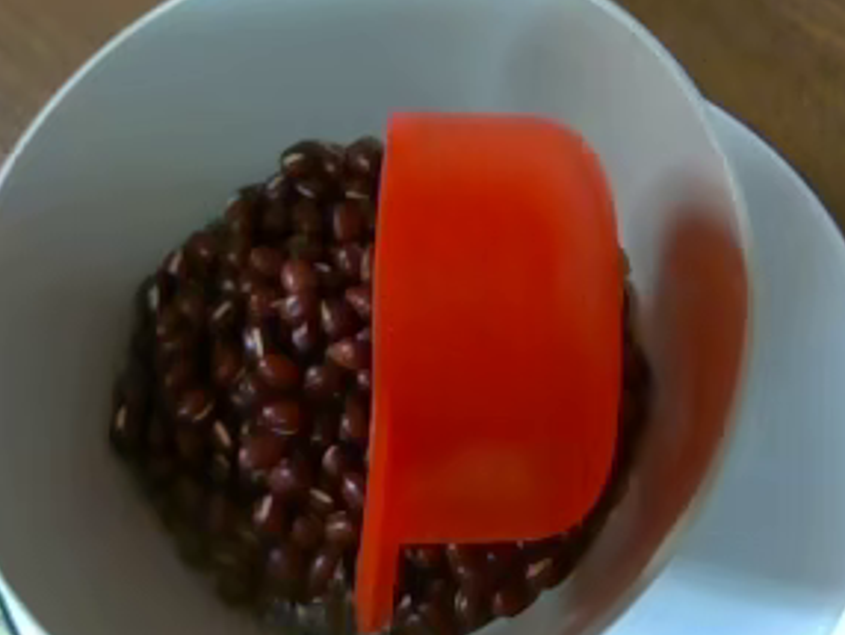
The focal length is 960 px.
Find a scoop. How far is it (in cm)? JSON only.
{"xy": [494, 243], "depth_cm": 10.5}
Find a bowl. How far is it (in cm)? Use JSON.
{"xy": [344, 31], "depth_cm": 16.6}
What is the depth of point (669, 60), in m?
0.132
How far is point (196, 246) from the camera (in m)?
0.183
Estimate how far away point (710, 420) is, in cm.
12.7
